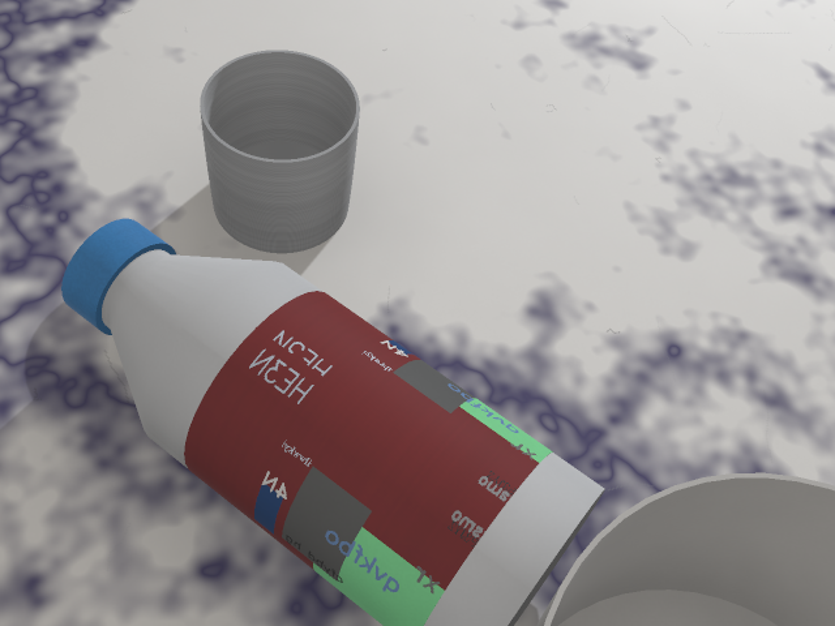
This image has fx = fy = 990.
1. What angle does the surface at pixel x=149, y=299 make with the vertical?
54 deg
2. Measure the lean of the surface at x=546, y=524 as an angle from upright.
88 deg
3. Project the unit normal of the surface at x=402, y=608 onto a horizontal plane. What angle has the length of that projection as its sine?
71 deg
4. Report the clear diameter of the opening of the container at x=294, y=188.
5cm
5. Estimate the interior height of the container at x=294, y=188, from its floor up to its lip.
4cm
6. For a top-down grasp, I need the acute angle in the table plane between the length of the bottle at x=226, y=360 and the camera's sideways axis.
37 deg
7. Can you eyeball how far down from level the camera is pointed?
55 deg
